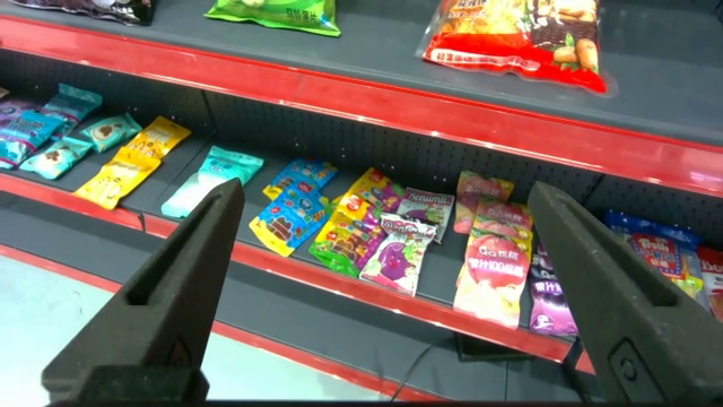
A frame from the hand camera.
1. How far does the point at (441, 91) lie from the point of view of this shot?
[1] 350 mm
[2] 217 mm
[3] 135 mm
[1] 350 mm
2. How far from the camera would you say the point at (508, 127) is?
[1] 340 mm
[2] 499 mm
[1] 340 mm
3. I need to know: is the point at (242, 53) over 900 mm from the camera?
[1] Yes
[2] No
[2] No
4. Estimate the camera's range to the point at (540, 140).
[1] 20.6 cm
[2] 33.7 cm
[2] 33.7 cm
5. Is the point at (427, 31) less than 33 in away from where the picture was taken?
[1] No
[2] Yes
[2] Yes
